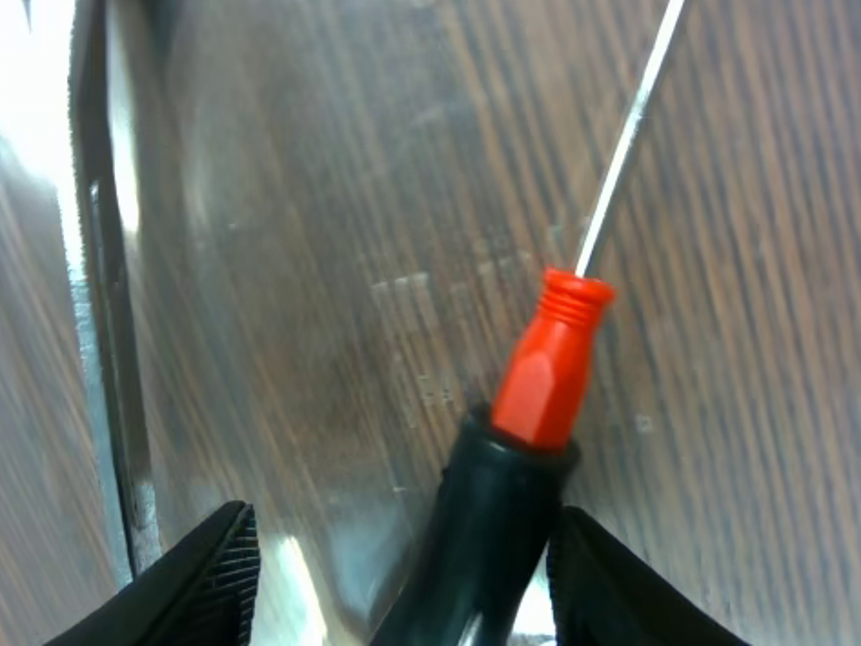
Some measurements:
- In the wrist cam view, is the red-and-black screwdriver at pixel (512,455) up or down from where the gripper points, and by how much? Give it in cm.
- Up: 1.8cm
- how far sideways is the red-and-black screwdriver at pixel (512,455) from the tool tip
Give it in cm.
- Right: 1.6cm
